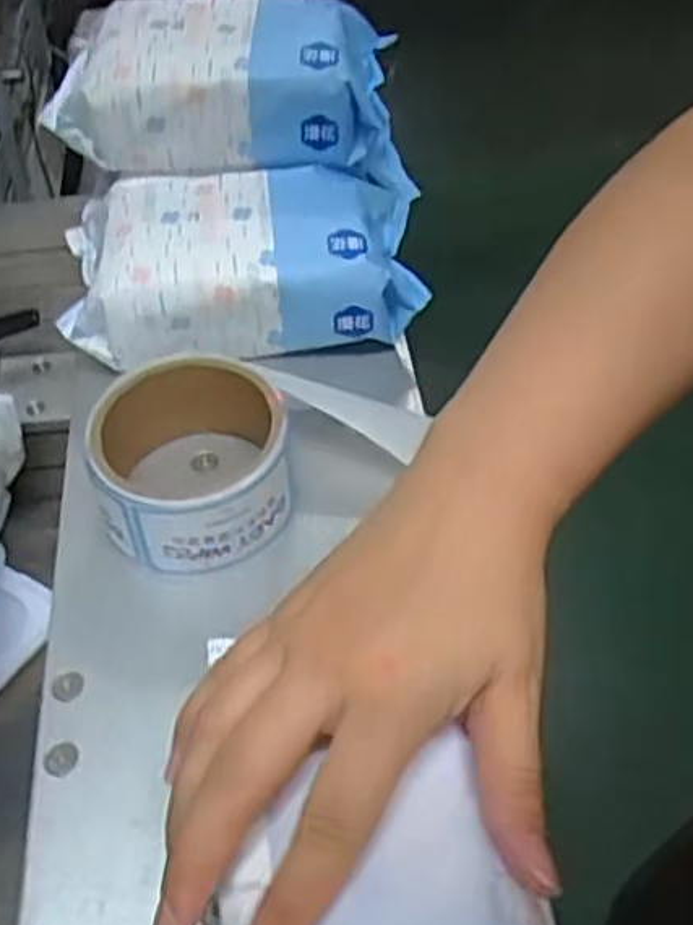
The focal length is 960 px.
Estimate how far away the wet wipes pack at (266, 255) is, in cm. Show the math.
Edges: (57, 322), (430, 293)
Real size ≈ 20.4 cm
Size in the image = √((430 - 57)² + (322 - 293)²) = 374 px
Depth = focal length · real size / size in the image = 960 · 20.4 / 374 = 52.4 cm
